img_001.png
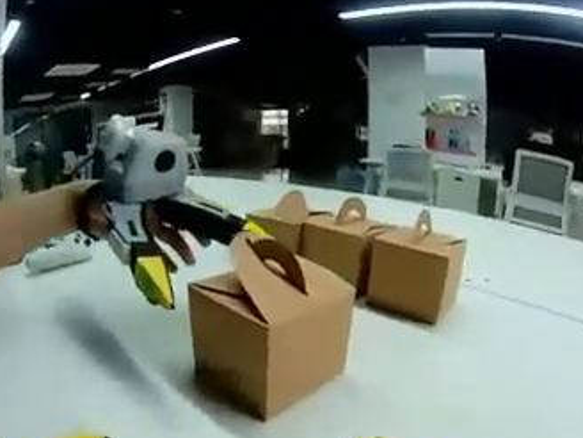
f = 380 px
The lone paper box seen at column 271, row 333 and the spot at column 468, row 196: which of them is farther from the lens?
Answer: the spot at column 468, row 196
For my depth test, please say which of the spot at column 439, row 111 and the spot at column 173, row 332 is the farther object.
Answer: the spot at column 439, row 111
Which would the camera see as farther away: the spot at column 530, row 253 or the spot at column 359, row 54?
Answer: the spot at column 359, row 54
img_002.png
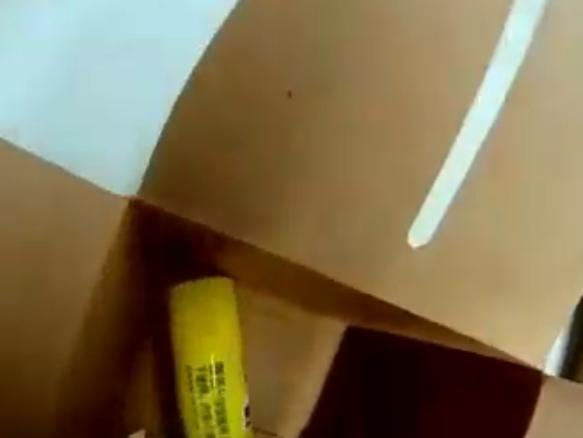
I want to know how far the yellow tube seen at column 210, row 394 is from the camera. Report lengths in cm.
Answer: about 9.8 cm
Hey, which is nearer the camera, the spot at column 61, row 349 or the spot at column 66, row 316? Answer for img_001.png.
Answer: the spot at column 61, row 349
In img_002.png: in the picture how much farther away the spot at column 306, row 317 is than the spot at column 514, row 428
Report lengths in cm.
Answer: about 6.5 cm
